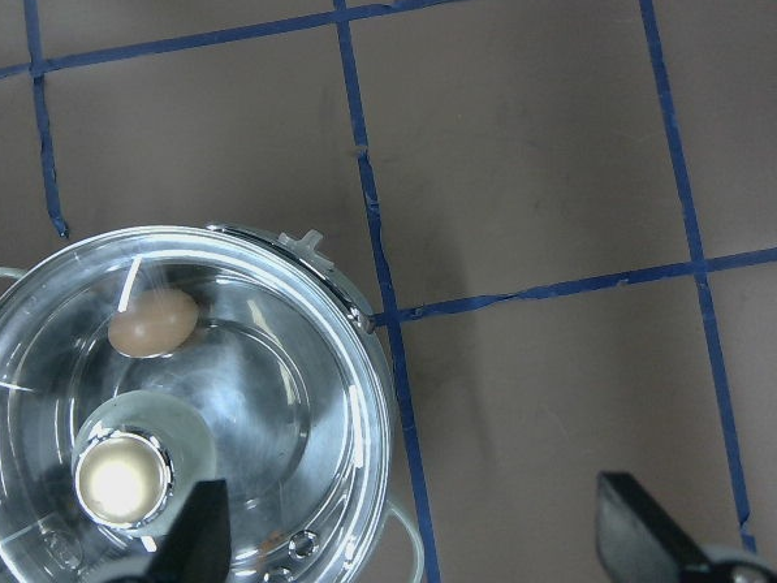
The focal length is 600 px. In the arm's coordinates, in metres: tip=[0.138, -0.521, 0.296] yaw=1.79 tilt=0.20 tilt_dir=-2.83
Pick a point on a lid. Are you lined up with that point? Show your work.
Lid: at (159, 361)
Spot straight below the gripper: (393, 413)
Offset right in the picture ≈ -0.158 m
Offset up in the picture ≈ 0.026 m
Picture right, in the arm's axes = (cos(yaw), sin(yaw)) = (cos(1.79), sin(1.79)) = (-0.217, 0.976)
Picture up, in the arm's axes = (-sin(yaw), cos(yaw)) = (-0.976, -0.217)
Move = offset right × picture right + offset up × picture up = -0.158 × (-0.217, 0.976) + 0.026 × (-0.976, -0.217) = (0.009, -0.160) m
Goal = tip + move = (0.138, -0.521) + (0.009, -0.160) = (0.147, -0.681) m
Distance to move = √(0.009² + (-0.160)²) = 0.160 m
Lined up (within 0.02 m)? 0.160 ≥ 0.02, so no
